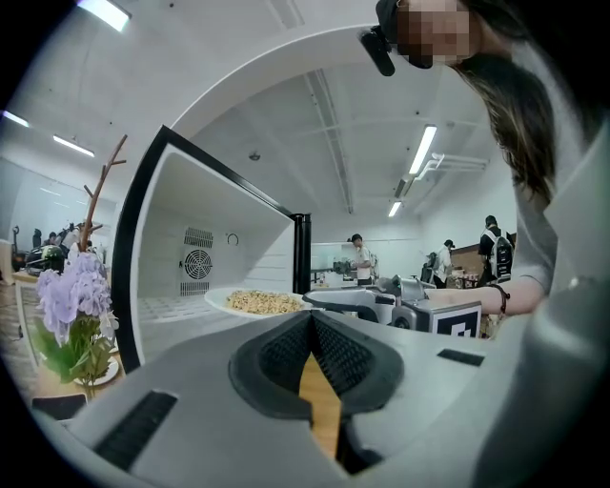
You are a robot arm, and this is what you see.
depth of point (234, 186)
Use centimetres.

24.0 cm

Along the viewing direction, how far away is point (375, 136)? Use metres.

2.190 m

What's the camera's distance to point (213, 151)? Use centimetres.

247.7 cm

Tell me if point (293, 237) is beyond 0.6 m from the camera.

no

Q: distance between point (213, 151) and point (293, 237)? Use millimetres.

3431 mm

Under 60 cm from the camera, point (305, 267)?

yes

